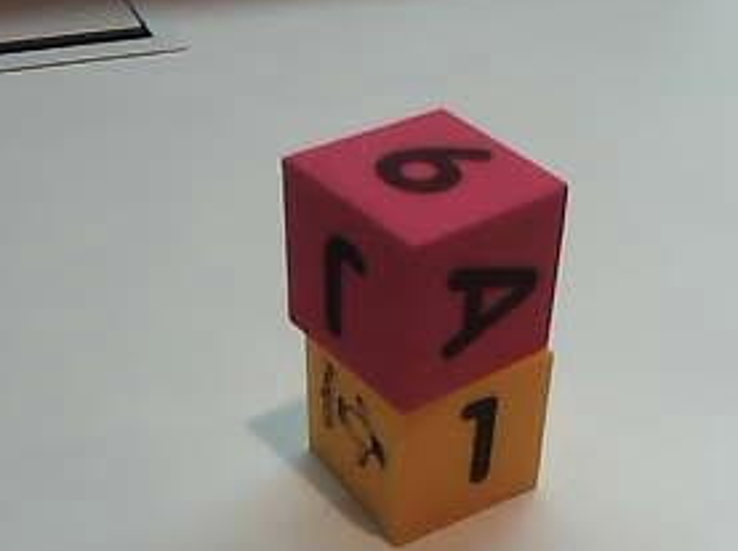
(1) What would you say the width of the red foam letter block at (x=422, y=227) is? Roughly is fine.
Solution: 7 cm
